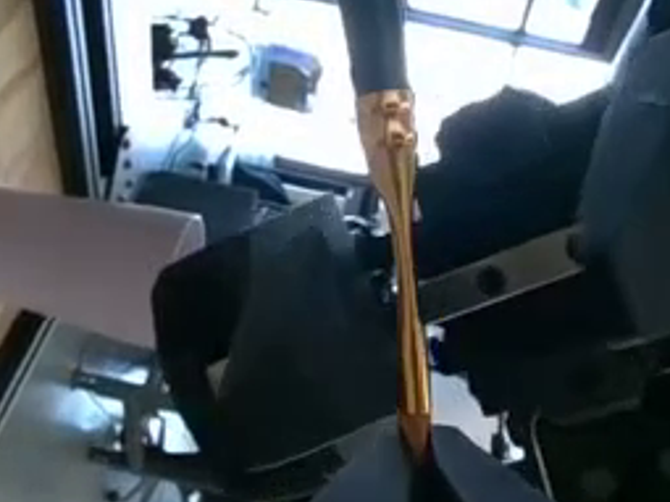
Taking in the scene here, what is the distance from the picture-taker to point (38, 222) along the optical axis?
451mm

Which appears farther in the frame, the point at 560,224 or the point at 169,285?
the point at 169,285

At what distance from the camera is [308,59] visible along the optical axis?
202.13 inches

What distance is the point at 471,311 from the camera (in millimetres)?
184

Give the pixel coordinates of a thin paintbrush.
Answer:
[387,174]

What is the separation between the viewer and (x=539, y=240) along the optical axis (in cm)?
17.5

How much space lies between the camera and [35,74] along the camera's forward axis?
539 millimetres

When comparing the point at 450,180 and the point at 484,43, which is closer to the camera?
the point at 450,180

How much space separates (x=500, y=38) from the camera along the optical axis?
507.9 cm

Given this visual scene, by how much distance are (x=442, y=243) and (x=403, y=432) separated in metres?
0.09

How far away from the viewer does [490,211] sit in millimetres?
185

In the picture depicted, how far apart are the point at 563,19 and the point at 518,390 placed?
507.0 centimetres

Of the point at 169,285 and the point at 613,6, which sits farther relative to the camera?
the point at 613,6

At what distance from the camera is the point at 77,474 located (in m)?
3.48

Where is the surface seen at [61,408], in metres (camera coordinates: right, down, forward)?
(-1.017, 0.591, 3.168)

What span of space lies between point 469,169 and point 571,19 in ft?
16.64

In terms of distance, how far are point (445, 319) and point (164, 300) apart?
0.229ft

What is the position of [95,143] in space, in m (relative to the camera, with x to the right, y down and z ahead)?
(-0.169, -0.075, 0.617)
